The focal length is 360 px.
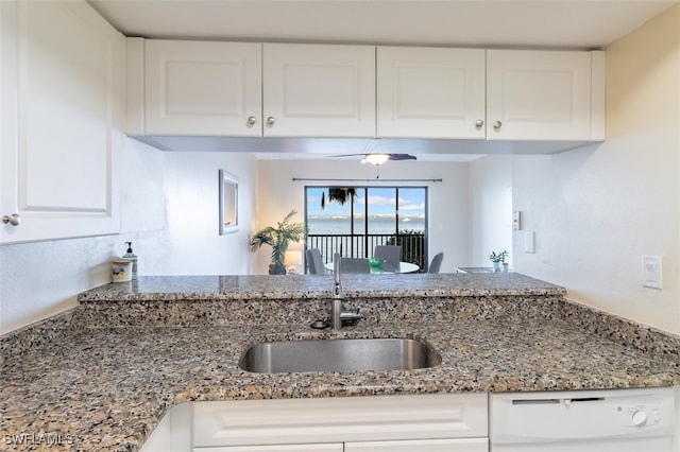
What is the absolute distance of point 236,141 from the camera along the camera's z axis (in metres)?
1.49

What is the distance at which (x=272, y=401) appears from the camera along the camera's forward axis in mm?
1016

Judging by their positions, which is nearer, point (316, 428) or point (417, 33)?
point (316, 428)

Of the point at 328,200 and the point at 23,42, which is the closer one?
the point at 23,42

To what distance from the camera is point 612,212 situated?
55.6 inches

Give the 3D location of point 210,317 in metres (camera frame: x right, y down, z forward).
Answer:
(-0.56, 0.40, 1.55)

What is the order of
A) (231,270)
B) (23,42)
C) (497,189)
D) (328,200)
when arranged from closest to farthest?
(23,42), (231,270), (497,189), (328,200)

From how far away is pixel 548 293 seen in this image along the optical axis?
1.64 meters

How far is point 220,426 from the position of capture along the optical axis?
1.01 metres

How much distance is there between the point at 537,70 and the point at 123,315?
1991 millimetres

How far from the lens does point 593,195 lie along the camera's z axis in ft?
4.96

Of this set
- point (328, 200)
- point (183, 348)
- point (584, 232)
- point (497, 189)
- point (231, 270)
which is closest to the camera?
point (183, 348)

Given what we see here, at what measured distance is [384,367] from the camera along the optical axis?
4.71 ft

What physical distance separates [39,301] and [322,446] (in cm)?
109

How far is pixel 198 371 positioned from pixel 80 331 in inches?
28.3

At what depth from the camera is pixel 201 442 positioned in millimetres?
1001

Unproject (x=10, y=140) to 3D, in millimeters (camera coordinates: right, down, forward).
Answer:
(-771, -200, 838)

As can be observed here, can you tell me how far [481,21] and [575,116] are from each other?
562 mm

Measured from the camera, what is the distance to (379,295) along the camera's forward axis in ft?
5.19

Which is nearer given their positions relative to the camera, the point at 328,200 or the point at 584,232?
the point at 584,232

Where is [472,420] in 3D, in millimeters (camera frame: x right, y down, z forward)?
(387, 571, 1050)

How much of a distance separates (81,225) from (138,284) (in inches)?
26.5

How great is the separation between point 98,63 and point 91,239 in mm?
722
